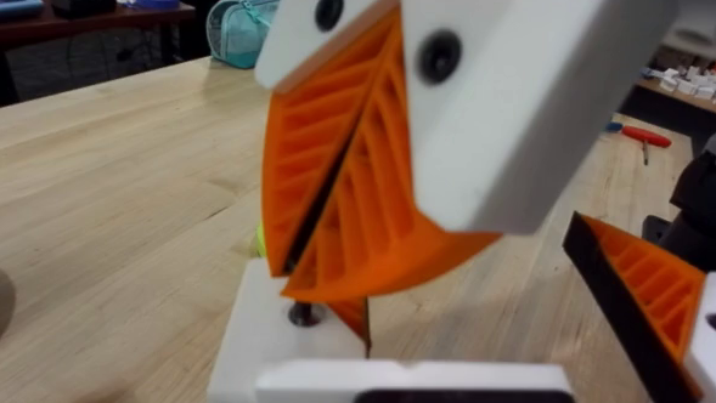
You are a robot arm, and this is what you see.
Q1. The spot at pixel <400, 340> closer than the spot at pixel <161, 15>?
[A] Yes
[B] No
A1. A

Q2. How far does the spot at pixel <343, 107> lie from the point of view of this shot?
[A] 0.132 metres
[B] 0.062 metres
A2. A

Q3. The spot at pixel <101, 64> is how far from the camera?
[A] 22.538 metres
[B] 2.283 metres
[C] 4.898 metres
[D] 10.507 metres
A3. B

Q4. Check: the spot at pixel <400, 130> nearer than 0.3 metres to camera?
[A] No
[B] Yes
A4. B

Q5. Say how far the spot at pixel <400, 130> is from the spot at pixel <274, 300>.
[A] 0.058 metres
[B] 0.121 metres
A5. A

